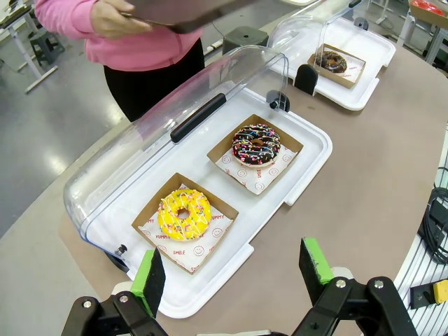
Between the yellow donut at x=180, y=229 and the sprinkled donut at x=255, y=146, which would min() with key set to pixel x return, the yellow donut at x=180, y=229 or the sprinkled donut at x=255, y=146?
The yellow donut
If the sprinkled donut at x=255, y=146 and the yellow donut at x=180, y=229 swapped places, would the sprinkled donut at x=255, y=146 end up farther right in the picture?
No
